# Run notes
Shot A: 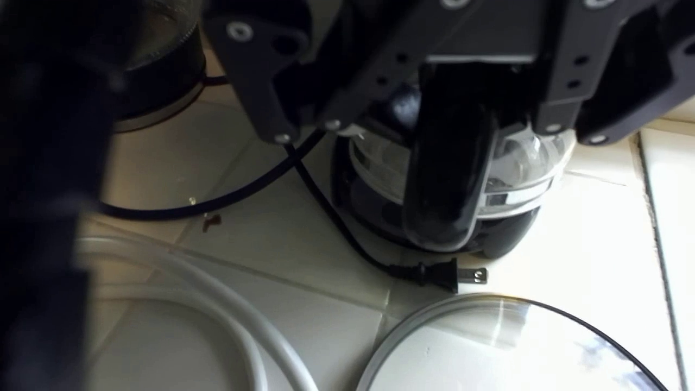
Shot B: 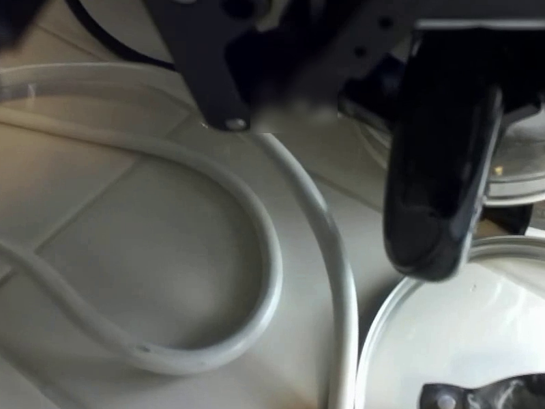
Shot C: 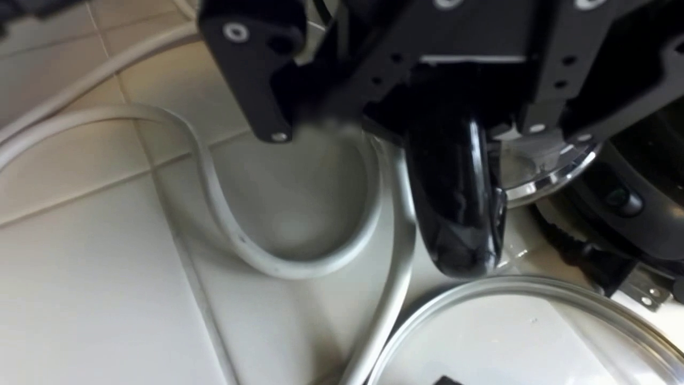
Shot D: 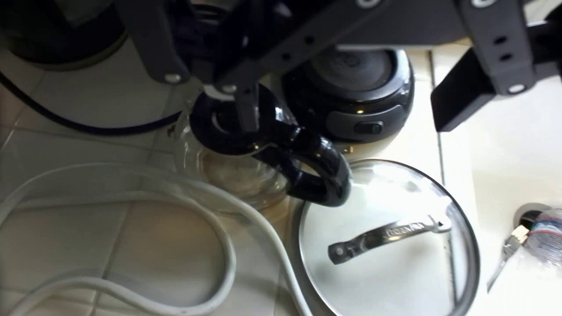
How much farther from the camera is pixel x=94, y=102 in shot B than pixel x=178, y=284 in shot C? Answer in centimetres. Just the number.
18.2
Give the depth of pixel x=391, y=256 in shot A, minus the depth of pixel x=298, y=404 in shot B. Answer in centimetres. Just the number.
6.0
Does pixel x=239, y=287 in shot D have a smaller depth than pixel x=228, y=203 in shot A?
Yep
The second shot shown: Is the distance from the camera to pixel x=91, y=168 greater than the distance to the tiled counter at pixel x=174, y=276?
Yep
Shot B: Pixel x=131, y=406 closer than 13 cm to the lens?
Nope
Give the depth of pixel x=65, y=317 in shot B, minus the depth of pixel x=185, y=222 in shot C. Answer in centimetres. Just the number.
7.4
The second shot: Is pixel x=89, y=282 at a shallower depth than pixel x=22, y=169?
Yep
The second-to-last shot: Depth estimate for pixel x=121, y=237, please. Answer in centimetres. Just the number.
22.8
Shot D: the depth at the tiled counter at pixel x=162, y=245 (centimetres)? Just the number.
29.0
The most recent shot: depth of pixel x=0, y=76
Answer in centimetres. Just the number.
34.3
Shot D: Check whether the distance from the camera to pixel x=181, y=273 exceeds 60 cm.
Nope
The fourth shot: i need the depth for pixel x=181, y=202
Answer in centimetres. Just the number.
30.0
